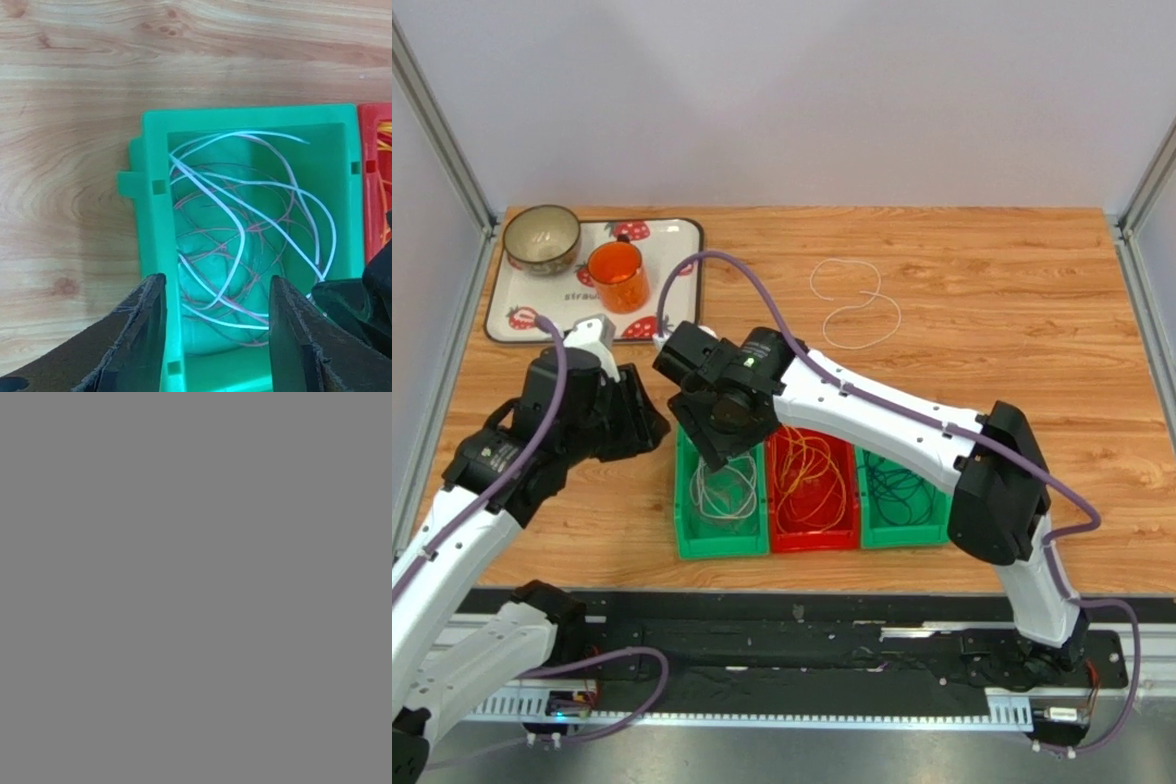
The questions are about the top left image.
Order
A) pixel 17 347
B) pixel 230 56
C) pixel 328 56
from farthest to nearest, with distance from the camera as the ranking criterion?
pixel 328 56, pixel 230 56, pixel 17 347

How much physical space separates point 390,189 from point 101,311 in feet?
0.736

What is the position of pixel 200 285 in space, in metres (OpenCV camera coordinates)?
(0.003, 0.059, 0.333)

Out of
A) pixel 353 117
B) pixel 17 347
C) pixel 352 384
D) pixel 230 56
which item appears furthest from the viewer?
pixel 230 56

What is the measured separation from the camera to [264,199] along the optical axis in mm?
344

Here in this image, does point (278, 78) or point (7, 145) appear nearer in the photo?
point (7, 145)

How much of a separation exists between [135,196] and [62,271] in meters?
0.065

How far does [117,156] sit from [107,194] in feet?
0.080

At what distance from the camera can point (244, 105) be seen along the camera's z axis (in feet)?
1.119

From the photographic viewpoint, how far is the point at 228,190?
13.21 inches

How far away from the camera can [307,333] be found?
96 millimetres

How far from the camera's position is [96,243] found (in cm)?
31.2

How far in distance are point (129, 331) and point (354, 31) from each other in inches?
13.03

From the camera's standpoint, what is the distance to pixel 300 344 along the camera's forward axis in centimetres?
9.1

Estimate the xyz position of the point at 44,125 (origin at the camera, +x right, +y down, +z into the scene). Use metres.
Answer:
(-0.086, -0.040, 0.299)

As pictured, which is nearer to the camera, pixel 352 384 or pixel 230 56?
pixel 352 384

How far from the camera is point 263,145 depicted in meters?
0.337

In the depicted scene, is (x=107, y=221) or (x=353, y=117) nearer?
(x=353, y=117)

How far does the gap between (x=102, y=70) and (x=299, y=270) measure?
17.6 centimetres

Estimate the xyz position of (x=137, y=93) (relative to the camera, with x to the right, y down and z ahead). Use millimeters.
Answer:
(-35, -61, 317)

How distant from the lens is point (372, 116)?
0.918 feet

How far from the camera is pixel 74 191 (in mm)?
306

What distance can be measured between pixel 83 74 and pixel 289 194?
14.5cm
